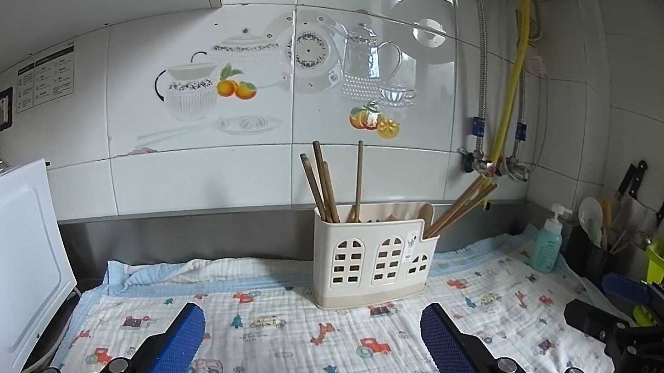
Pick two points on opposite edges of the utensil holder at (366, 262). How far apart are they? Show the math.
True size ≈ 15.6 cm
Opposite edges: (373, 203), (377, 303)
Apparent size = √((377 - 373)² + (303 - 203)²) = 100 px
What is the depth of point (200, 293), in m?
0.427
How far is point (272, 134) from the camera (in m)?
0.447
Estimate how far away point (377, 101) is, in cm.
46.0
